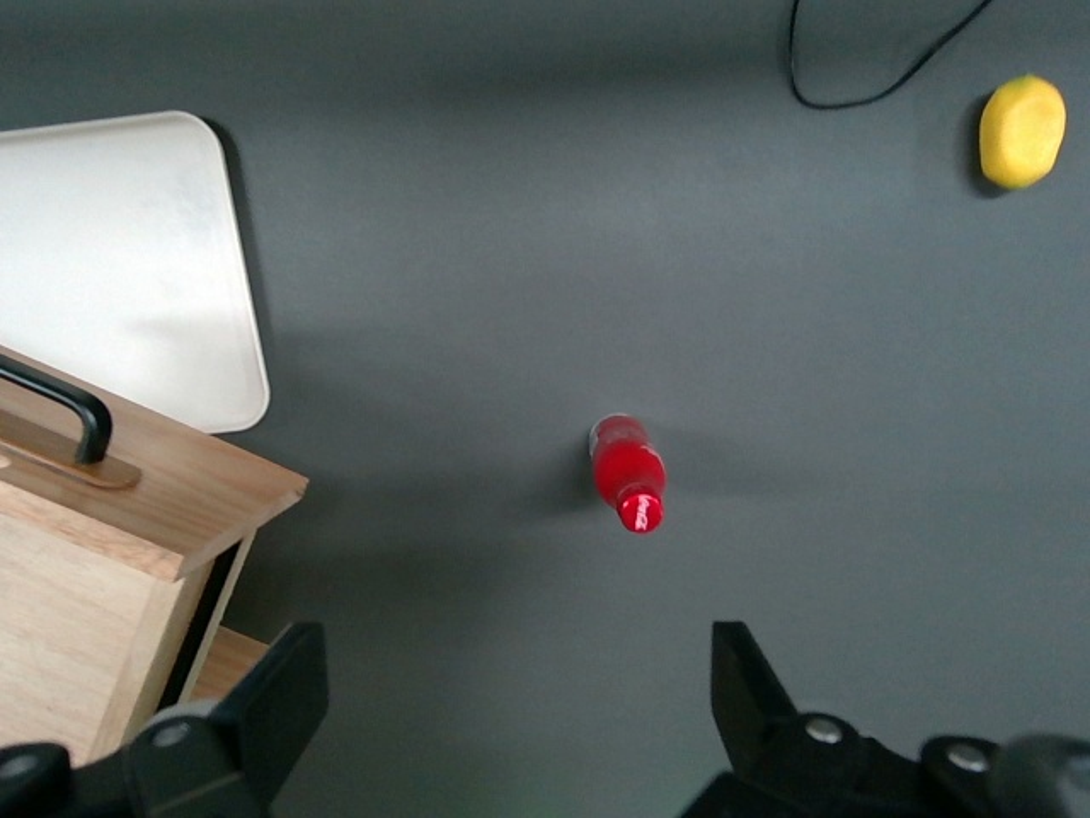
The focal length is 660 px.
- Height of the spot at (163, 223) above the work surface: 0.000 meters
